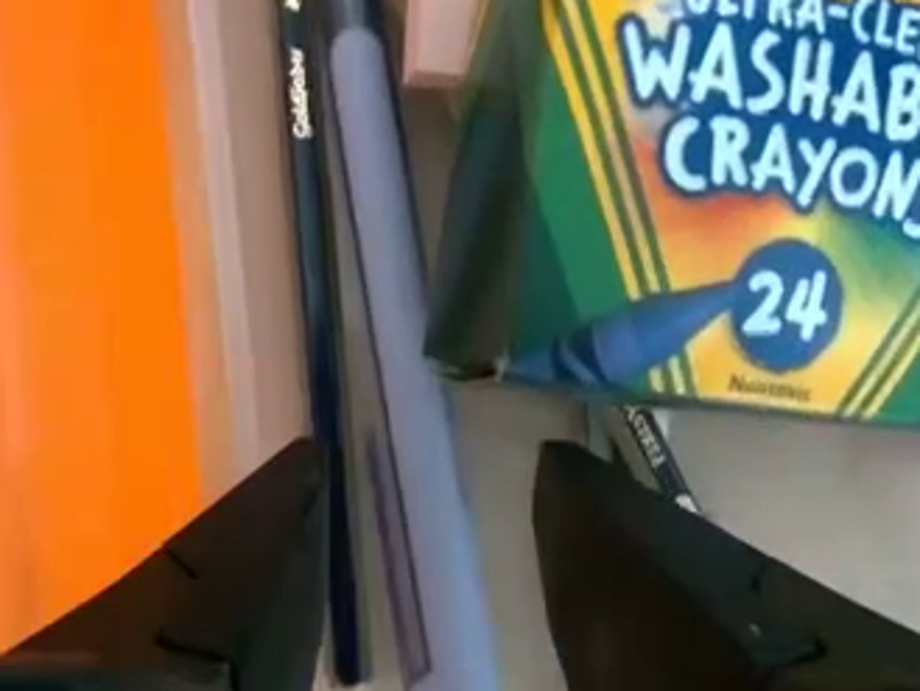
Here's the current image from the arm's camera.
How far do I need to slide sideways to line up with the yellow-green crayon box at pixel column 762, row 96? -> 3.3 centimeters right.
